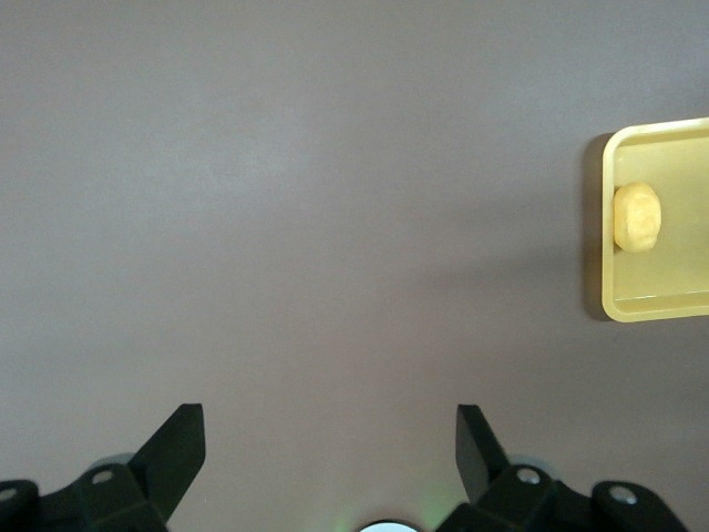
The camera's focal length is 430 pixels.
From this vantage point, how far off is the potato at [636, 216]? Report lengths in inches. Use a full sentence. Relative to the camera, the potato at [636, 216] sits at a depth of 21.5 inches.
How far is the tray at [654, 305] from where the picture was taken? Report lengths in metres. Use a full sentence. From the lens, the tray at [654, 305] is about 0.603 metres away.
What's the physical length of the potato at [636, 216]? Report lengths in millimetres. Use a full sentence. The longest measurement of the potato at [636, 216] is around 89 millimetres.
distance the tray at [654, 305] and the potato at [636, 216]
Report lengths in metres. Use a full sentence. The real-world distance between the tray at [654, 305] and the potato at [636, 216] is approximately 0.145 metres.
